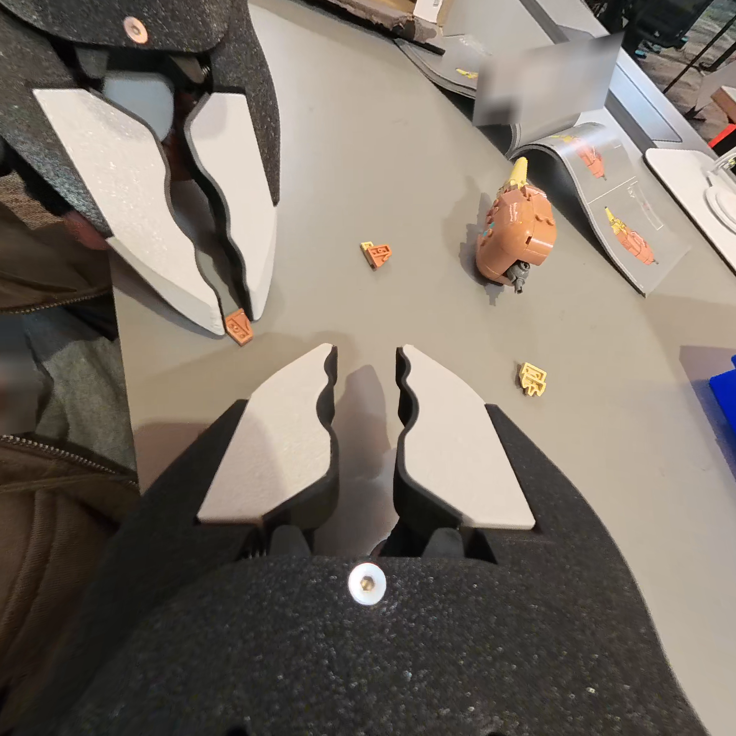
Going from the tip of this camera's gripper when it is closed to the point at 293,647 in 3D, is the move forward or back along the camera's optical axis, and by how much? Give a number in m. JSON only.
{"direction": "back", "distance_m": 0.101}

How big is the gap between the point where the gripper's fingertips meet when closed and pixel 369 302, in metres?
0.059

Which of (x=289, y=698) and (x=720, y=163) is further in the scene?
(x=720, y=163)

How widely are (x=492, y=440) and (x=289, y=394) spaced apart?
61 mm

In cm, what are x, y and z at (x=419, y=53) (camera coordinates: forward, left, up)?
(32.3, -5.4, 33.0)

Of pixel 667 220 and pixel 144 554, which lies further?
pixel 667 220

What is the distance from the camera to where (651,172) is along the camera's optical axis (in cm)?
37.6

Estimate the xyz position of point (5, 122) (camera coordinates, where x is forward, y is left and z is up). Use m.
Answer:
(0.089, 0.104, 0.070)

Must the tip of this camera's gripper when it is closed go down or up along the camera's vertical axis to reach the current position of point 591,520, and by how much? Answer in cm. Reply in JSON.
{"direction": "down", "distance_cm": 4.0}

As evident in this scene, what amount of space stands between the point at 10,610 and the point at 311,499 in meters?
0.174

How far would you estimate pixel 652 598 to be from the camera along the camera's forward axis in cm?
17.0

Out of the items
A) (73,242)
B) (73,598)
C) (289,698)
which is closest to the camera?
(289,698)

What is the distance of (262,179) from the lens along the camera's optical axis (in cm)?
13.7

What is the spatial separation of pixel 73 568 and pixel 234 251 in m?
0.182

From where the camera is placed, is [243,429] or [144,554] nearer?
[144,554]

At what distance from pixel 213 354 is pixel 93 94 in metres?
0.099

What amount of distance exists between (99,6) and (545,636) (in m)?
0.185

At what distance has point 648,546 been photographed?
0.181 m

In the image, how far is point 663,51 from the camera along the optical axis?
354.9 centimetres

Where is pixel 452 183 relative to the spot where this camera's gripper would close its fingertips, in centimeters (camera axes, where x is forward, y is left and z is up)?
(11.7, -7.2, 14.8)

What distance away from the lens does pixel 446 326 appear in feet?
0.665

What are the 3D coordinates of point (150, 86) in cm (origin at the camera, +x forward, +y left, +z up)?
(11.8, 8.3, 10.8)

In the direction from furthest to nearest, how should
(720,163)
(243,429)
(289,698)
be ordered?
(720,163)
(243,429)
(289,698)

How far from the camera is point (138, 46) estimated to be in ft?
0.324

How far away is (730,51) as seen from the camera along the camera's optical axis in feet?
11.783

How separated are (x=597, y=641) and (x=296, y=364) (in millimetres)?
98

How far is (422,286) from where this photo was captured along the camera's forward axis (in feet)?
0.689
